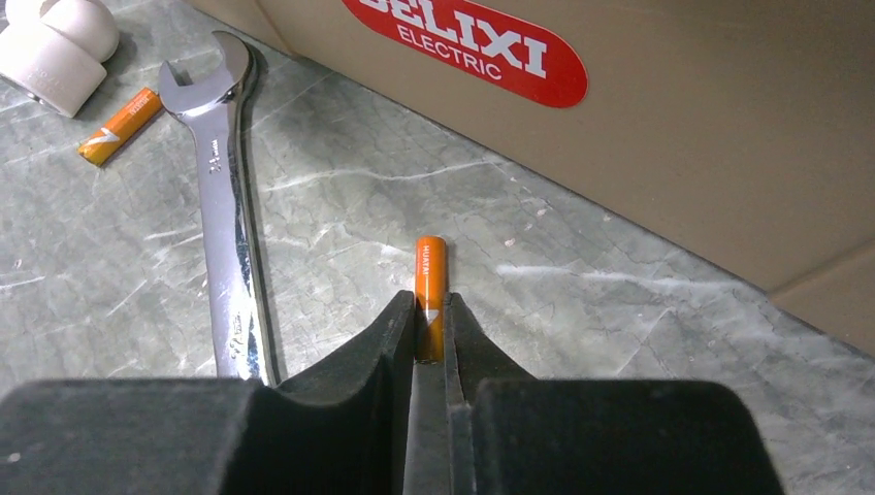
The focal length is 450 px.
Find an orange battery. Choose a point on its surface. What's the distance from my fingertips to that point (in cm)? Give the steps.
Where the fingertips would meet: at (428, 301), depth ≈ 14.9 cm
Orange battery: at (140, 108), depth ≈ 20.8 cm
Ahead = object depth − fingertip depth = 20.8 − 14.9 = 5.9 cm
Right of the fingertips ≈ -13.7 cm
Down from the fingertips ≈ -8.3 cm
Straight-line distance = √(ahead² + right² + down²) = √(5.9² + (-13.7)² + (-8.3)²) = 17.1 cm
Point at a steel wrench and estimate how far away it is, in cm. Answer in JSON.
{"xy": [204, 103], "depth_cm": 19.9}
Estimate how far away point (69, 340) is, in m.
0.18
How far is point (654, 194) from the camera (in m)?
0.12
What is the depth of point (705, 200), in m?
0.11
